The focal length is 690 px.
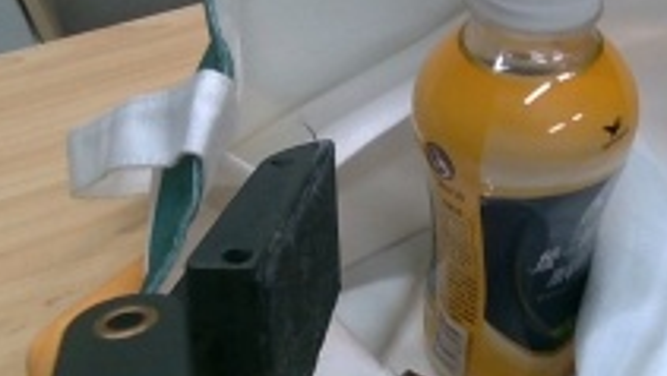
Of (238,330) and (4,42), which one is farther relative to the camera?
(4,42)

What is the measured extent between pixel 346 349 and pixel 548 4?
12.4 centimetres

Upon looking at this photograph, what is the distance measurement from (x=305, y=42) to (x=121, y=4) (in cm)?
156.6

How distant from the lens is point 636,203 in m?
0.221

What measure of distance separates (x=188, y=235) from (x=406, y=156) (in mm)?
99

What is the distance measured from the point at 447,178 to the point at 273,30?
0.310ft

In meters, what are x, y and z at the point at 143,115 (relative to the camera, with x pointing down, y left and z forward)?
(-0.022, 0.055, 0.215)

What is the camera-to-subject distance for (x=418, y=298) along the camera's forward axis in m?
0.264

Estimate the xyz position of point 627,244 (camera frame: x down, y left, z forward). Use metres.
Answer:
(0.019, -0.095, 0.212)

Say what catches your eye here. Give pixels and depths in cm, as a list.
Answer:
- bottle (526, 165): 16.1 cm

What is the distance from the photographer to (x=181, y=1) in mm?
1671

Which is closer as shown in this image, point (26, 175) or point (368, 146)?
point (368, 146)

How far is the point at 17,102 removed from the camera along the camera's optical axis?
1.338 feet

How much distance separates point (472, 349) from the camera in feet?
0.727

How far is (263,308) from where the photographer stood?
73 mm

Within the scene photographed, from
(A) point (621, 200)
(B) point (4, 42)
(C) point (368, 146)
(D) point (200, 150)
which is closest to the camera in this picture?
(D) point (200, 150)

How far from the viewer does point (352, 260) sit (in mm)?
271

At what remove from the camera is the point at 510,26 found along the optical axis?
0.149 m
